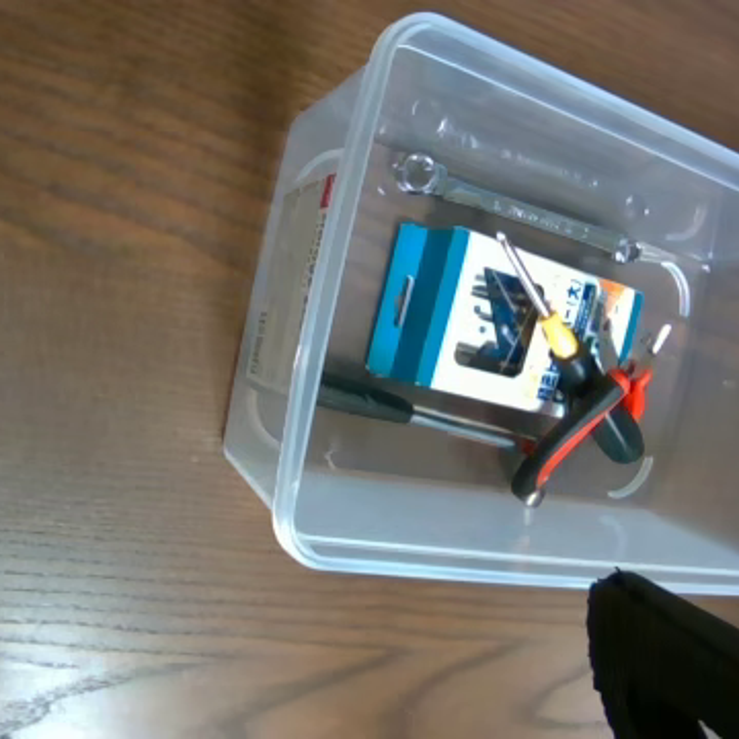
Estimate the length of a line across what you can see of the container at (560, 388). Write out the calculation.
Actual size: about 18.6 cm
Endpoints: (517, 583), (624, 100)
Size in pixels = sqrt((624 - 517)^2 + (583 - 100)^2) = 495 px
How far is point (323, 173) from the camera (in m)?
0.239
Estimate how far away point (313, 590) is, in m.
0.336
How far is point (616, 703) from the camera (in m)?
0.090
